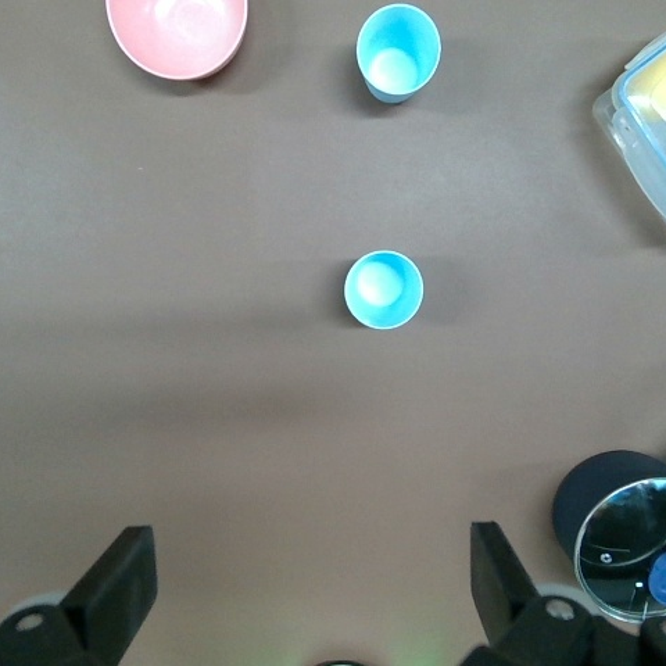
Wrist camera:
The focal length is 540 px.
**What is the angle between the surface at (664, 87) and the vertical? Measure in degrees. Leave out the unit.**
82

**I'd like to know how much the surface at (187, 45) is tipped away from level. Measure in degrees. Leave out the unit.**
10

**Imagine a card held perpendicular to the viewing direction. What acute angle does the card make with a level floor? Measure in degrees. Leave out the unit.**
11

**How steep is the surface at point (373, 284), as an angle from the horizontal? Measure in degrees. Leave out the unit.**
9

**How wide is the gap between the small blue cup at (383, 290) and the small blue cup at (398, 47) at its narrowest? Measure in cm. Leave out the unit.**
14.3

